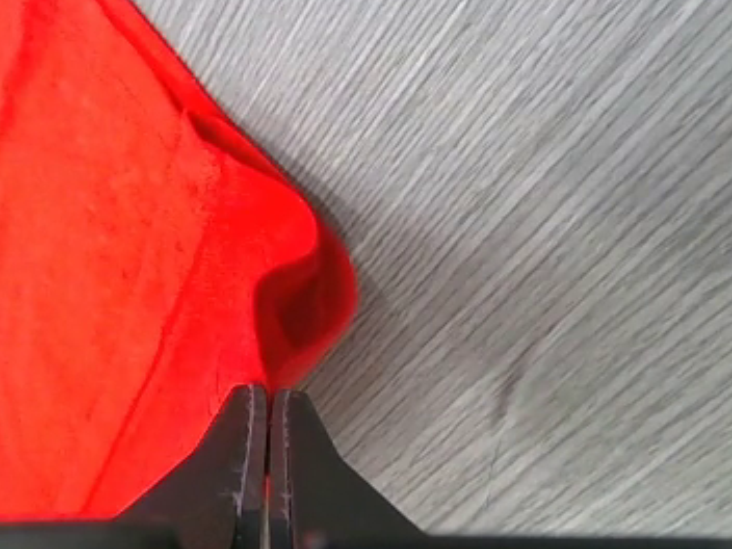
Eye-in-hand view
closest between the spot at x=90, y=186 and the spot at x=279, y=277: the spot at x=279, y=277
measured depth of the spot at x=475, y=545: 4 cm
far object the spot at x=15, y=402 vs the spot at x=523, y=364: the spot at x=15, y=402
the spot at x=429, y=242 distance from viewpoint: 20 cm
measured depth of the spot at x=123, y=129: 25 cm
